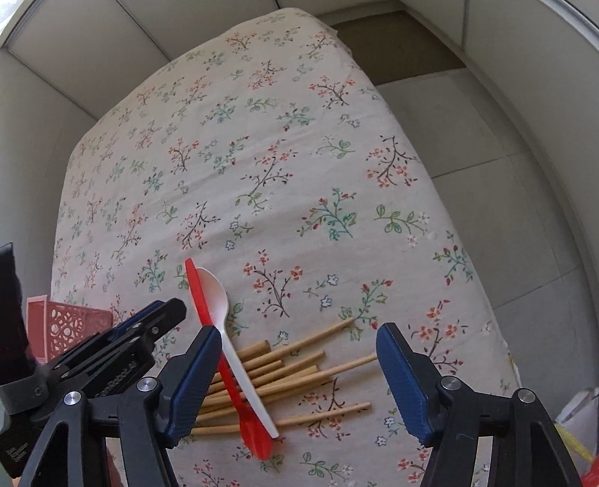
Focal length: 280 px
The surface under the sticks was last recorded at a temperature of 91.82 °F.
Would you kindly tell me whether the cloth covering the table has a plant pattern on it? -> Yes, it has a pattern of sprigs with leaves and flowers.
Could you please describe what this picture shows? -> A robot gripper is held over a table with a floral cloth, on which lie a red spoon, a white spoon, several wooden sticks and a pink perforated basket.
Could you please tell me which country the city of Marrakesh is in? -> Morocco
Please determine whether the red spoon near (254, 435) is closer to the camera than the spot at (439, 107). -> Yes.
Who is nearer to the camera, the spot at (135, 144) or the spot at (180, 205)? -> The spot at (180, 205).
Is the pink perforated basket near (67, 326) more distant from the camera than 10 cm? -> Yes.
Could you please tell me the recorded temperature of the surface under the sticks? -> 91.82 °F
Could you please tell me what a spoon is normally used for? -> It is normally used for eating, stirring or serving food.
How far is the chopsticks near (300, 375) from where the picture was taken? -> 20.3 cm.
